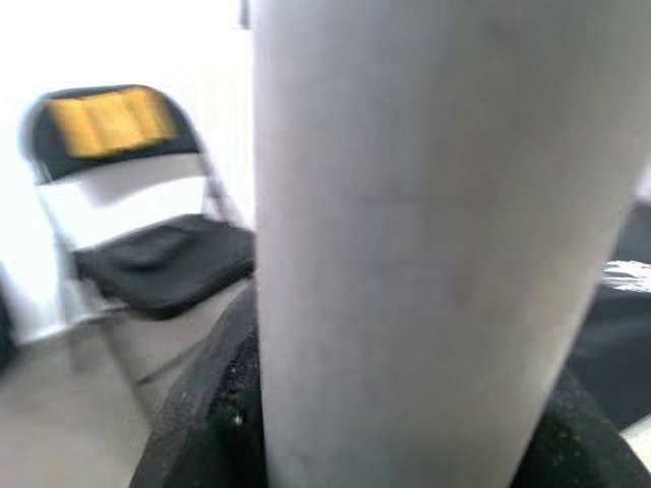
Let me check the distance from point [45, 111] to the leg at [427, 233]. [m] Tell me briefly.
Somewhere around 1.01 m.
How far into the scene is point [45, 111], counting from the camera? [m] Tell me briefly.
Around 0.83 m.
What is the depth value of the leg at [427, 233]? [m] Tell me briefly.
It's roughly 0.05 m from the lens.
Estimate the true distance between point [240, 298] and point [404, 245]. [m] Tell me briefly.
Estimated: 0.04 m.
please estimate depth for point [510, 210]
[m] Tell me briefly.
0.05 m from the camera.
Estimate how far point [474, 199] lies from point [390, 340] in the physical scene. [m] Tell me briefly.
Best guess: 0.02 m.
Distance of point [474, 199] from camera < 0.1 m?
Yes.
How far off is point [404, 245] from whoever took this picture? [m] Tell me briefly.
Looks like 0.05 m.
